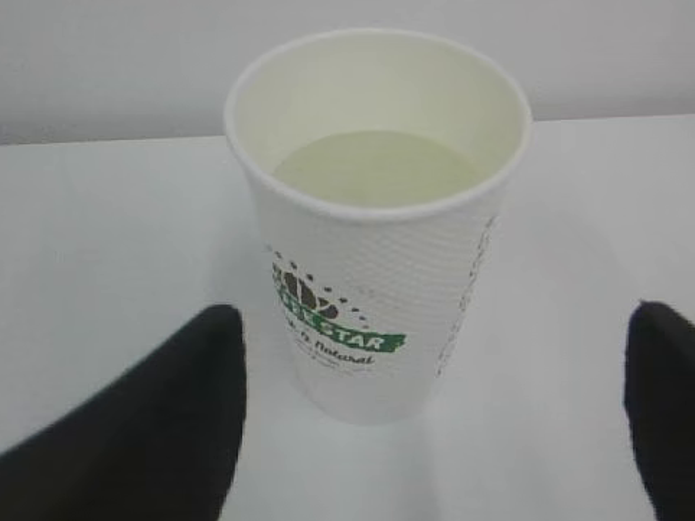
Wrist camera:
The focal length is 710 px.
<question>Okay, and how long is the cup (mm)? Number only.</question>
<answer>115</answer>
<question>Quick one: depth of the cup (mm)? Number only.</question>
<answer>165</answer>
